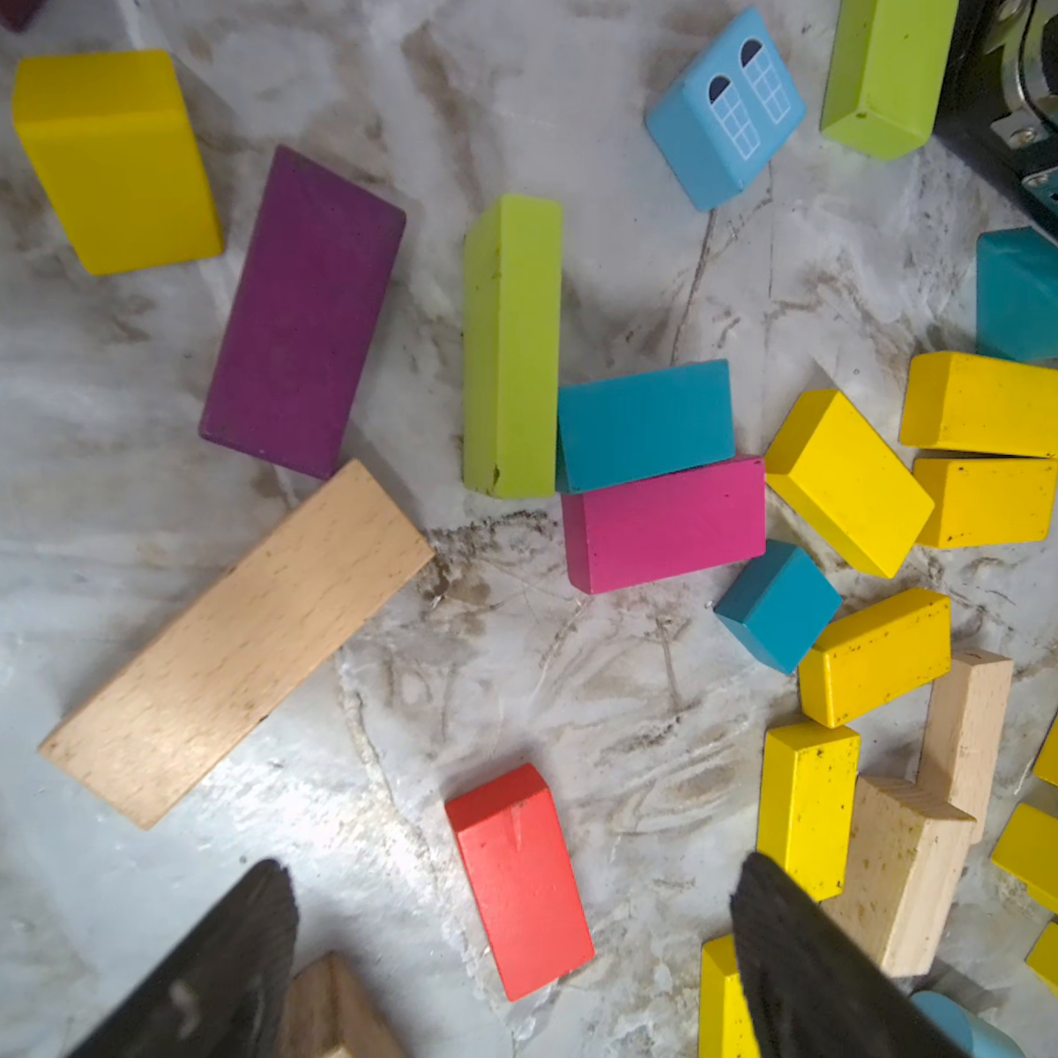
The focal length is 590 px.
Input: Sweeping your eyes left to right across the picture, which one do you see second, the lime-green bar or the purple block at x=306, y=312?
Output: the lime-green bar
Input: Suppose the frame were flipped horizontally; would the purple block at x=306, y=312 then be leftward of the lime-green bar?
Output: no
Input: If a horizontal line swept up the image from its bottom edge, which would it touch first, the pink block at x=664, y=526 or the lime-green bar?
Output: the pink block
